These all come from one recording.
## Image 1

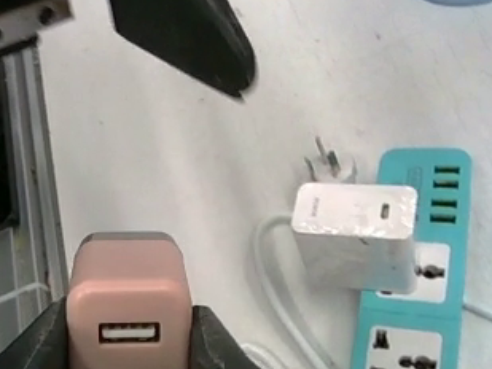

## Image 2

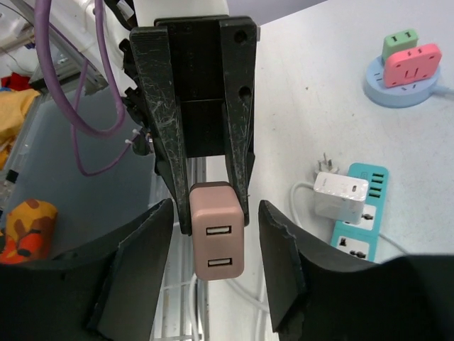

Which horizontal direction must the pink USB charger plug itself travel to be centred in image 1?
right
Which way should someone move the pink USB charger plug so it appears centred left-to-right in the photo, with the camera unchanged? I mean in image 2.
left
